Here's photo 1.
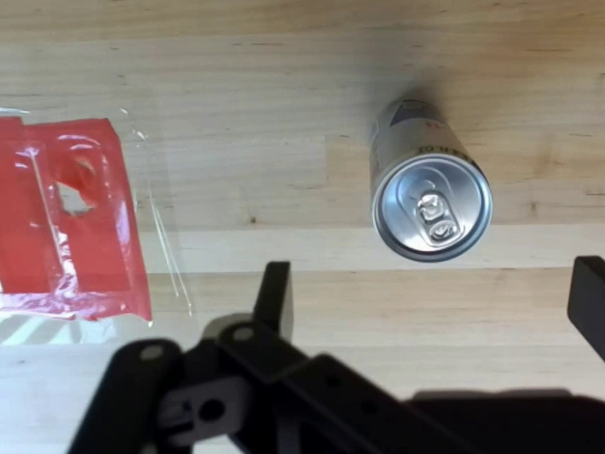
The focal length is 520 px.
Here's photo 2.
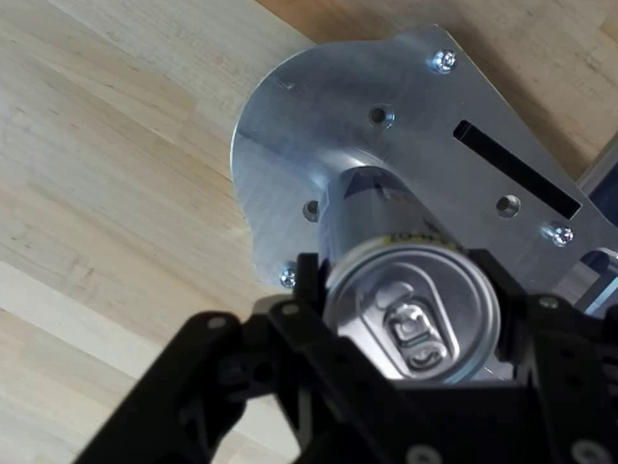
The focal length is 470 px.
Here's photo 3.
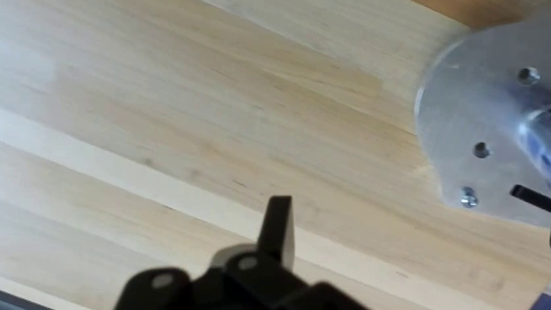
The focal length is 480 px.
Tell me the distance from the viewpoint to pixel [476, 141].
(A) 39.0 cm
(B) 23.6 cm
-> (A)
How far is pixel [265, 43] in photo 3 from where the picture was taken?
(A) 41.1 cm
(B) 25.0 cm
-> (A)
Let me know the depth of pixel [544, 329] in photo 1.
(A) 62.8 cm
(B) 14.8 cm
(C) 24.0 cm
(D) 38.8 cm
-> (D)
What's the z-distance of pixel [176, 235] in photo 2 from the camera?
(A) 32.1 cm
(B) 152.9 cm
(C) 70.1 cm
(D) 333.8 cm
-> (A)
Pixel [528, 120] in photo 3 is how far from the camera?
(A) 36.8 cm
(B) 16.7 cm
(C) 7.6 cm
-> (A)
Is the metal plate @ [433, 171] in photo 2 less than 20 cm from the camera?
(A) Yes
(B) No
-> (B)
